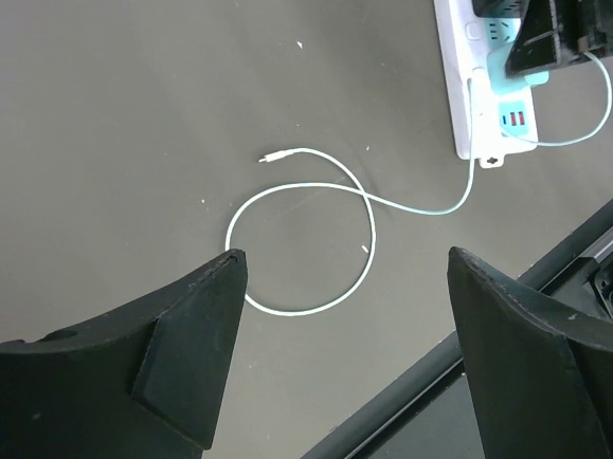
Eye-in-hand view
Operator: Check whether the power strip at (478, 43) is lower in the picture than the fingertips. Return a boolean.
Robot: False
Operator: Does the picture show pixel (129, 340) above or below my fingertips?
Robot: Below
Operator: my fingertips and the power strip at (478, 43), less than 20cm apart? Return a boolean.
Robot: False
